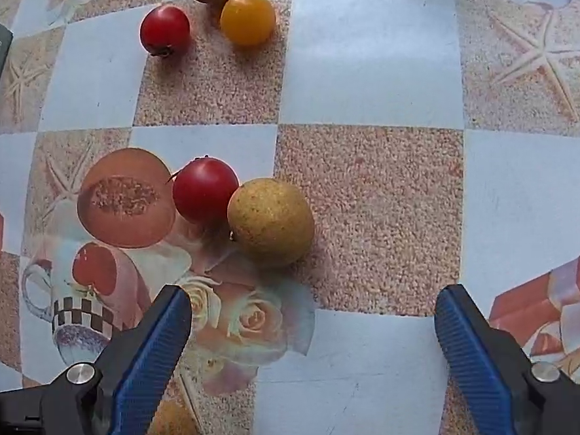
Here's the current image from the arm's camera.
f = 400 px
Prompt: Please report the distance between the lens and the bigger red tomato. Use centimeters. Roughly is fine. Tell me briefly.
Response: I'd estimate 13 centimetres.

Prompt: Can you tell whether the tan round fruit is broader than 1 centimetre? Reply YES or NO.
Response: YES

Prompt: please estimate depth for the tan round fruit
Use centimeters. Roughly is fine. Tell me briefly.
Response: Somewhere near 12 centimetres.

